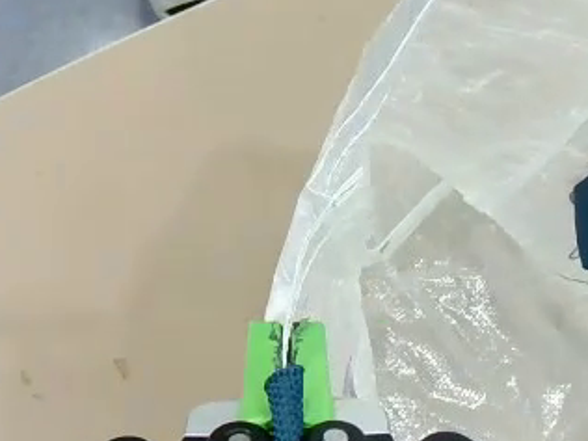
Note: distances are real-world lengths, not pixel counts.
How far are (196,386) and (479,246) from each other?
0.626ft

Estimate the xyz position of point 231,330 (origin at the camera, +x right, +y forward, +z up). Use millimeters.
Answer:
(-38, 407, -67)

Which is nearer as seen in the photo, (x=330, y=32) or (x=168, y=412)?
(x=168, y=412)

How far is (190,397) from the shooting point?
1.299 ft

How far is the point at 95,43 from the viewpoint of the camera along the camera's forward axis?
52.54 inches

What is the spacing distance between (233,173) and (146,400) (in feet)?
0.498

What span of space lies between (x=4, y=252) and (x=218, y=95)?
17.1 cm

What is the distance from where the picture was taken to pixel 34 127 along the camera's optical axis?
0.414 meters

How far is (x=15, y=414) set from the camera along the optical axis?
1.240 feet

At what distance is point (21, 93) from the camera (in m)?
0.417

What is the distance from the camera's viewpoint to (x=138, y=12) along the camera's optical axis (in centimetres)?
136.5

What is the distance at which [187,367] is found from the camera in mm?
399

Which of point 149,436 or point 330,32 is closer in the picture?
point 149,436

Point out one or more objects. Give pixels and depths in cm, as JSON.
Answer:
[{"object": "dark blue strap handle", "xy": [287, 428], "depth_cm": 11.7}]

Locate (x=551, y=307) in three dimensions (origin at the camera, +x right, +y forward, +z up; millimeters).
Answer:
(161, 401, -56)

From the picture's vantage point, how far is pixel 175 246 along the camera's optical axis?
1.352ft

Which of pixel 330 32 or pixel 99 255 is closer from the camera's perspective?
pixel 99 255

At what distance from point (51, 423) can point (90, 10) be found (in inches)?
45.81
